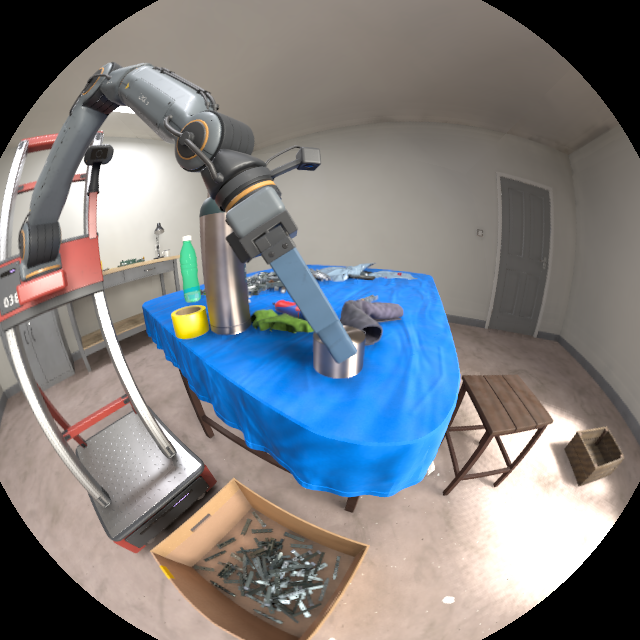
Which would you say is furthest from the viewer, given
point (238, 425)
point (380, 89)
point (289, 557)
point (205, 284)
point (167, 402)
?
point (380, 89)

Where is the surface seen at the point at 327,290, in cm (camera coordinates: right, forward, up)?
(2.5, 71.8, 9.9)

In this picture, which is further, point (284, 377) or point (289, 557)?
point (289, 557)

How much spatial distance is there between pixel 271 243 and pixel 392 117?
3146 mm

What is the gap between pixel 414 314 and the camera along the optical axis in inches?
19.01

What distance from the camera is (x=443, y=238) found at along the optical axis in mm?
2209

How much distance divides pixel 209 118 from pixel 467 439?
142.3 centimetres

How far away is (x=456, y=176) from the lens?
184.7cm

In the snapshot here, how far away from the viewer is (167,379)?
1.349m

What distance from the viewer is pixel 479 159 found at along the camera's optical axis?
160.5 centimetres

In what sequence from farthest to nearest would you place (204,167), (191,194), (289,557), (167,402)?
(191,194), (167,402), (289,557), (204,167)

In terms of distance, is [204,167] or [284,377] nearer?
[204,167]

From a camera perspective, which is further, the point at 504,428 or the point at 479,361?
the point at 479,361

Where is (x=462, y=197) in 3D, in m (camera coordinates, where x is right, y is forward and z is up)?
(1.722, 1.915, 1.480)

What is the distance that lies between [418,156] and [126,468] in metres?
3.634

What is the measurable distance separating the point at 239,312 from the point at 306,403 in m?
0.231

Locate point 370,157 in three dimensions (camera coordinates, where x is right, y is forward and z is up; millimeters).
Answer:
(664, 2227, 2137)

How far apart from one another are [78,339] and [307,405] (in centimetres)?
245.6

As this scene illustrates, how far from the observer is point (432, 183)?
202.5 cm

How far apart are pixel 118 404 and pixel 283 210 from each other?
2.835ft

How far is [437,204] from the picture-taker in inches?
82.55

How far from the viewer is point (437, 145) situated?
5.863ft

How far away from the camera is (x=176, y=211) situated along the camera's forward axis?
2372 millimetres
